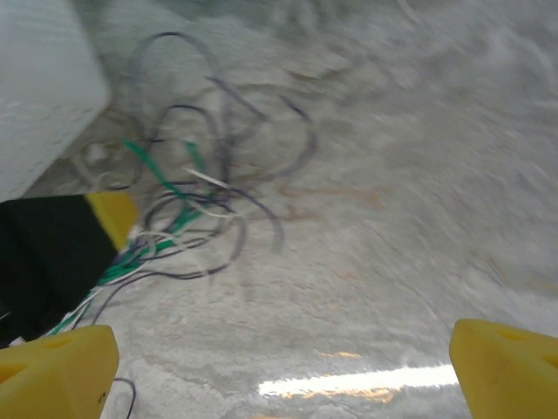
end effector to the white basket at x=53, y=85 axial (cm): 17.0
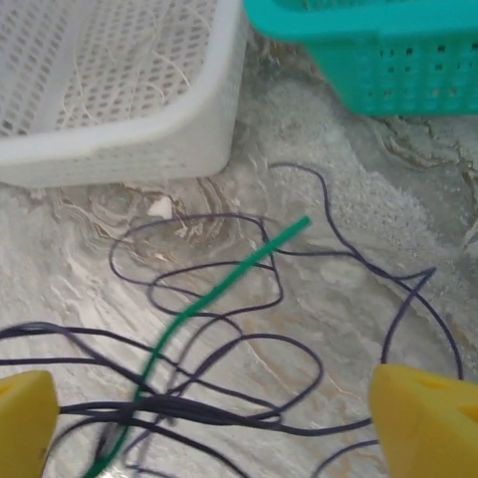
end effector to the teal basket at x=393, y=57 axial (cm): 12.2
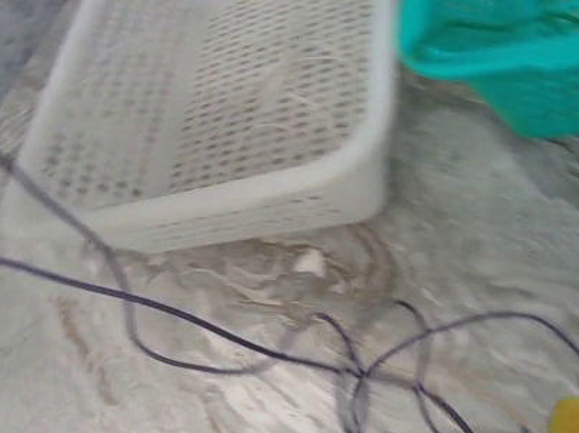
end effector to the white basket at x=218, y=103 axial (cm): 39.4
